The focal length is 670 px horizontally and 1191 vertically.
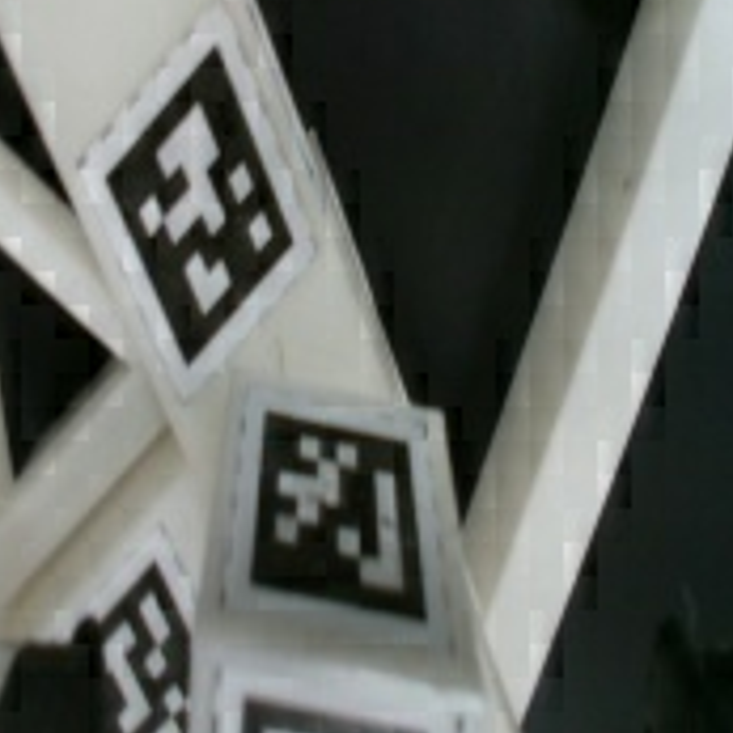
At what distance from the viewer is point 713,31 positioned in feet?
0.576

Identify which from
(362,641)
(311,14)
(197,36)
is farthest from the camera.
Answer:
(311,14)

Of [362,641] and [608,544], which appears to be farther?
[608,544]

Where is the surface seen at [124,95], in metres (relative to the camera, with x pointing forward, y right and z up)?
(0.094, -0.035, 0.022)

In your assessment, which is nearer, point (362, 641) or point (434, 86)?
point (362, 641)

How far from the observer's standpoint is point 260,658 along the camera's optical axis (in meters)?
0.067

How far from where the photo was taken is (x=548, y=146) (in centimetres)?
20.6

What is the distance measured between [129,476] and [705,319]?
7.41 inches

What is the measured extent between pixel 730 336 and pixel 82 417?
0.664 ft

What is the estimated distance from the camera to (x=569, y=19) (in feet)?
0.656

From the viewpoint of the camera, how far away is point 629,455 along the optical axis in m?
0.228

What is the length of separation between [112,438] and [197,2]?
0.139 feet

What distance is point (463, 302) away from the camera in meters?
0.211

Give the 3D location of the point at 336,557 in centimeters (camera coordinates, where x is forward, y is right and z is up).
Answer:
(7.5, -0.3, -1.2)

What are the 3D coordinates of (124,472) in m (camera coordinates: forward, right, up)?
(0.109, -0.040, -0.010)

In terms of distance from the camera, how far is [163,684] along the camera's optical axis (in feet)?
0.364

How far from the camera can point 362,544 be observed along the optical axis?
77 mm

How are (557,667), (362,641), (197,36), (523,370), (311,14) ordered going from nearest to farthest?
(362,641) < (197,36) < (311,14) < (523,370) < (557,667)

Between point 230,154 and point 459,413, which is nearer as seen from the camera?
point 230,154

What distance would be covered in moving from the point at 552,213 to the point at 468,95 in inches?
1.38

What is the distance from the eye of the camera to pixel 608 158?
0.652 feet

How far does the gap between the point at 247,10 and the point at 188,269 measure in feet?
0.076

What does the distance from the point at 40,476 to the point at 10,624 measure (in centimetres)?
1.5
